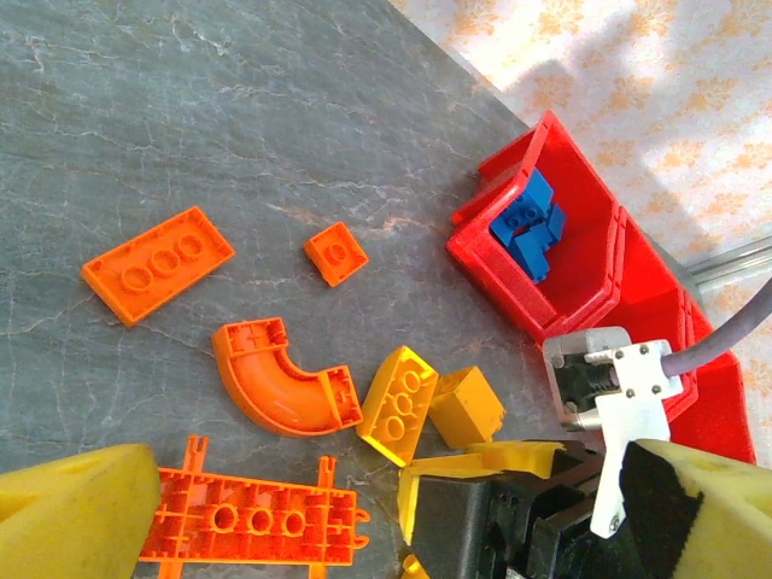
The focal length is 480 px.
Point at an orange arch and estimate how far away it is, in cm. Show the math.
Location: (291, 401)
Edges: (268, 318), (304, 436)
Size in pixels = √((304 - 268)² + (436 - 318)²) = 123 px
True size ≈ 6.2 cm
Depth = focal length · true size / size in pixels = 480 · 6.2 / 123 = 24.2 cm
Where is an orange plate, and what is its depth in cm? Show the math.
Location: (151, 268)
Edges: (102, 299), (211, 225)
Size in pixels = √((211 - 102)² + (299 - 225)²) = 132 px
True size ≈ 6.5 cm
Depth = focal length · true size / size in pixels = 480 · 6.5 / 132 = 23.6 cm
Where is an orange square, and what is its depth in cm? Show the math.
Location: (333, 250)
Edges: (321, 232), (350, 274)
Size in pixels = √((350 - 321)² + (274 - 232)²) = 51 px
True size ≈ 3.2 cm
Depth = focal length · true size / size in pixels = 480 · 3.2 / 51 = 30.1 cm
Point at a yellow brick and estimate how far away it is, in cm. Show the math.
Location: (467, 413)
Edges: (437, 427), (493, 392)
Size in pixels = √((493 - 437)² + (427 - 392)²) = 66 px
True size ≈ 4.3 cm
Depth = focal length · true size / size in pixels = 480 · 4.3 / 66 = 31.3 cm
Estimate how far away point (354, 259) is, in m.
0.305
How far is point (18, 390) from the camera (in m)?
0.181
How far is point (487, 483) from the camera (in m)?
0.194
